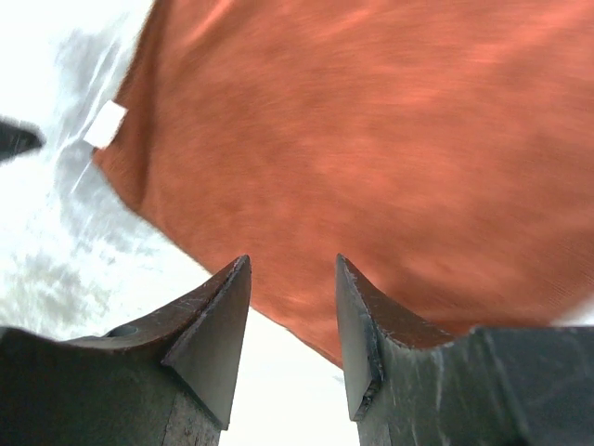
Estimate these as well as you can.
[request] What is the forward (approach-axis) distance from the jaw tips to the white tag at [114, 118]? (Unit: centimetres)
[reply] 12.4 centimetres
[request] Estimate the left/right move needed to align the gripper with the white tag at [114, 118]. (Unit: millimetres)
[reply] 122 millimetres left
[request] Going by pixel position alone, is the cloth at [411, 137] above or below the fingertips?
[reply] above
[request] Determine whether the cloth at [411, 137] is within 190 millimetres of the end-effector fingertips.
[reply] yes
